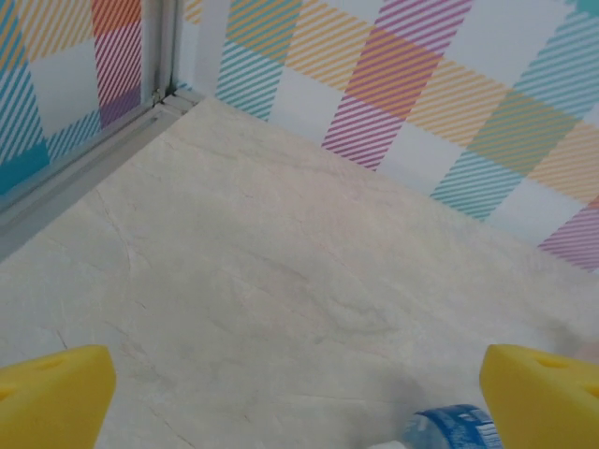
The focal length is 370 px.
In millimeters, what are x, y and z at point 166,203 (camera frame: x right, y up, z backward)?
(-129, 22, -370)

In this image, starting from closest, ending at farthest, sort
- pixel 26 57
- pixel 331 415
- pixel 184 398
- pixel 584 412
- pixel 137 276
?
pixel 584 412 < pixel 184 398 < pixel 331 415 < pixel 137 276 < pixel 26 57

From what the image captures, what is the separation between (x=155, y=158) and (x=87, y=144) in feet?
0.297

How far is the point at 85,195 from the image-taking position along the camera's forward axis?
1.138 feet

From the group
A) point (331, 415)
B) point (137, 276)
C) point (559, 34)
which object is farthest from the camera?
point (559, 34)

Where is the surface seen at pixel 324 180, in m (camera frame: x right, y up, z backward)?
(0.039, 0.059, -0.473)

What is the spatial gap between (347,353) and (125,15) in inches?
17.64

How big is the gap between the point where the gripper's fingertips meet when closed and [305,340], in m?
0.231

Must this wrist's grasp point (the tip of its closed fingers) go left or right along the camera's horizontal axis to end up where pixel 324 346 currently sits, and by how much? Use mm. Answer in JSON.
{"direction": "right", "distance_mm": 25}

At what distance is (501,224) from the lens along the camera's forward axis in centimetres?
52.8

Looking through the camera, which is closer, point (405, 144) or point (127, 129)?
point (127, 129)

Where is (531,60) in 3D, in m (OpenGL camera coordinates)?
(0.258, 0.180, -0.396)

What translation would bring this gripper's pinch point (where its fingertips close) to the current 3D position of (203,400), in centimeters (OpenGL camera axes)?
(-6.5, -9.0, -16.7)

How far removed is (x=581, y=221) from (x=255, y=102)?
0.475 metres

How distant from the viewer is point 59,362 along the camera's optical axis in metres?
0.079

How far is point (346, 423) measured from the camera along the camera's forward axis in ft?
0.914

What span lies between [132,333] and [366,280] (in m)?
0.225

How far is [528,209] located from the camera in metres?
0.502

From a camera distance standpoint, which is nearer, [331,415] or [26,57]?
[331,415]

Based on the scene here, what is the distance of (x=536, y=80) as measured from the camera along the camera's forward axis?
406 mm

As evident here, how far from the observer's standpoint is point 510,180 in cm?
48.5

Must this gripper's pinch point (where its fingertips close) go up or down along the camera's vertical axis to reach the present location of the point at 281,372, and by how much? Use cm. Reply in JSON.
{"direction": "down", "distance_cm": 8.1}

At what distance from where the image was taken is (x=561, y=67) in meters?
0.391

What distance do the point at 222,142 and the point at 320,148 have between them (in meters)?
0.140

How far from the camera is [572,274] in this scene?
49.8cm

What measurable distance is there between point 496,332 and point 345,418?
20.6 cm

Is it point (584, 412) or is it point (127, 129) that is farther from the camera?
point (127, 129)
